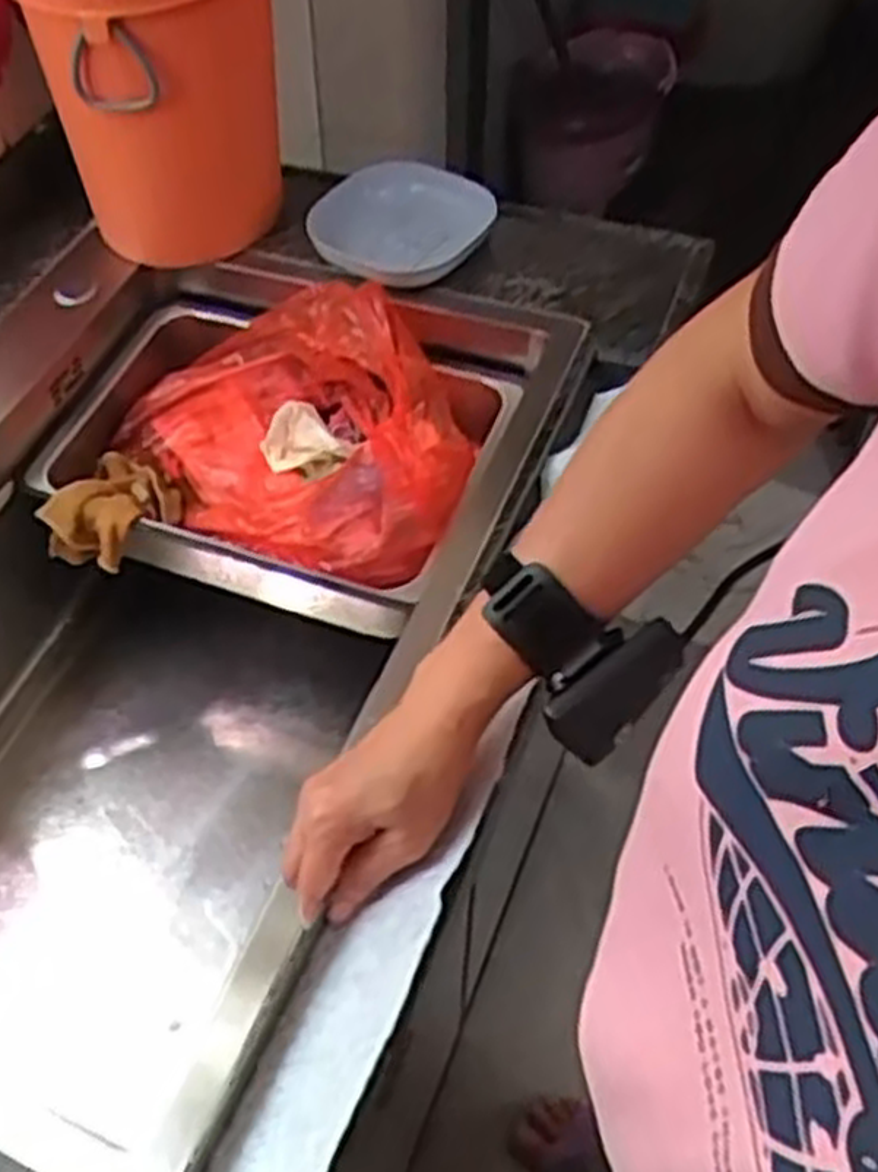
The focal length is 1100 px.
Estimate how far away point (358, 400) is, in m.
0.793
